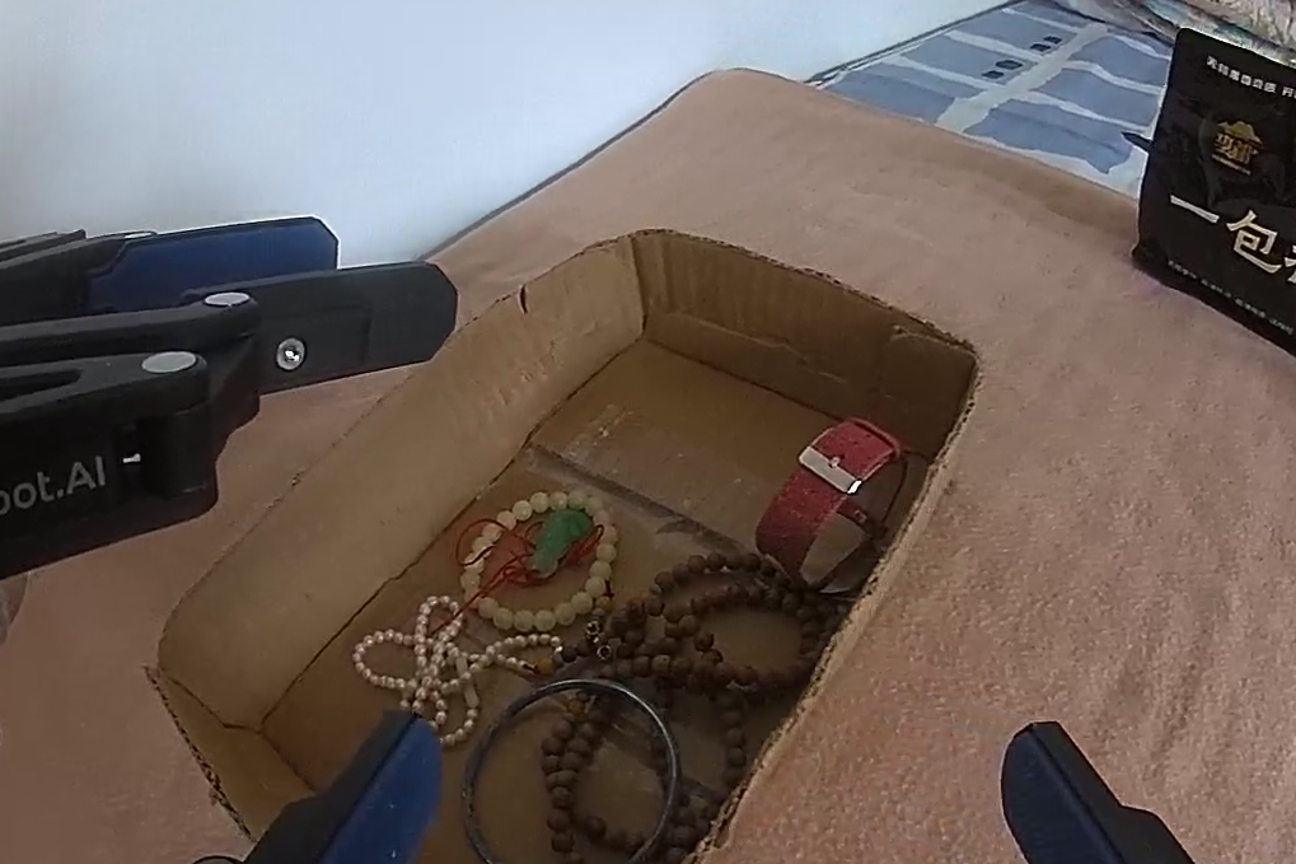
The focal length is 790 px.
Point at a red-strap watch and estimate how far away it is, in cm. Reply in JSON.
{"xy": [838, 476], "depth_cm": 22.4}
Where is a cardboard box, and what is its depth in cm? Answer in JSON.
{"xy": [669, 373], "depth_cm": 34.2}
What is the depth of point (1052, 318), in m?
0.368
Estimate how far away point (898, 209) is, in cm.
43.8
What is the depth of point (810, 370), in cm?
31.4
